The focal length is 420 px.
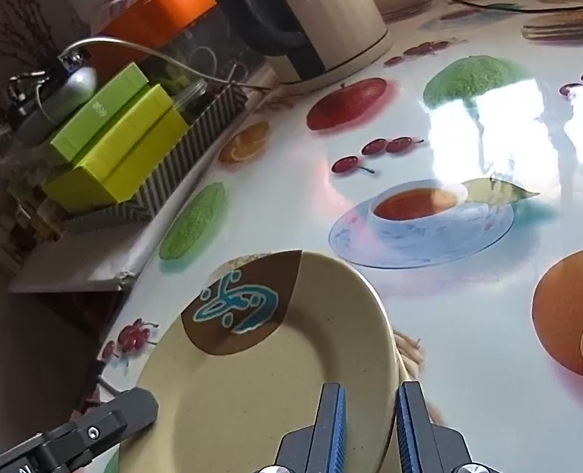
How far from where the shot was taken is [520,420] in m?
0.125

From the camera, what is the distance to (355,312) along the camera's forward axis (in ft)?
0.477

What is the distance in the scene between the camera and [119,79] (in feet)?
1.581

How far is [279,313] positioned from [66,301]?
3.142 feet

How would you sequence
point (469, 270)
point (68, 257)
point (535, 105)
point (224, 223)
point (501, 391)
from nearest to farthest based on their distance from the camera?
point (501, 391), point (469, 270), point (535, 105), point (224, 223), point (68, 257)

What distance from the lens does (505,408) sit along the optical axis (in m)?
0.131

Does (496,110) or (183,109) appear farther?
(183,109)

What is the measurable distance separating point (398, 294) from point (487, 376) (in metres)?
0.065

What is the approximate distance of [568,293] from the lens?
0.145 metres

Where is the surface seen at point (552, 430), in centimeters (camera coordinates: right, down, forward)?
(9.2, 6.9, 11.5)

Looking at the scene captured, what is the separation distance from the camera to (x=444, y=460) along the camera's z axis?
0.075 meters

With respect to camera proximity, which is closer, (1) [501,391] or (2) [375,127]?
(1) [501,391]

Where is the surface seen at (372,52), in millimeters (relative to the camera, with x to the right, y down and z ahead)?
(81, -203, 419)

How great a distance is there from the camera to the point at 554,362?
0.131 metres

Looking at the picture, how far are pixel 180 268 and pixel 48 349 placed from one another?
0.849 m

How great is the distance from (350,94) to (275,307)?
27.2cm

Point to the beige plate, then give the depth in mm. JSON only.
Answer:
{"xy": [265, 376], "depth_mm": 166}

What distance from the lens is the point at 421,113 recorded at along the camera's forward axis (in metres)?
0.298
